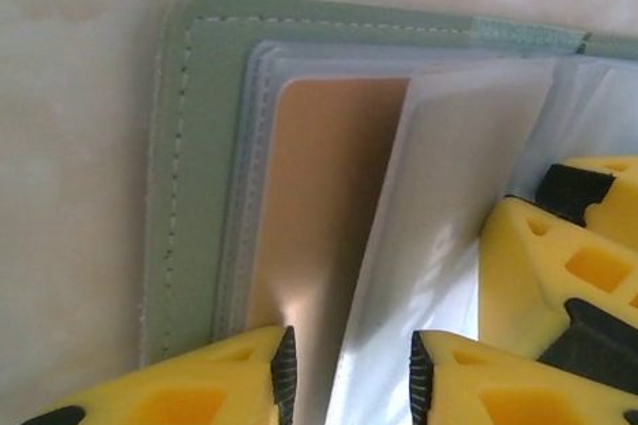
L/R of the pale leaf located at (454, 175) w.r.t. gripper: Right.
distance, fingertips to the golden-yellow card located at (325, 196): 3 centimeters.
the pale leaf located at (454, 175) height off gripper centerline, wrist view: 2 centimeters up.
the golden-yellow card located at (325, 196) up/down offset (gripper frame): 3 centimeters up.
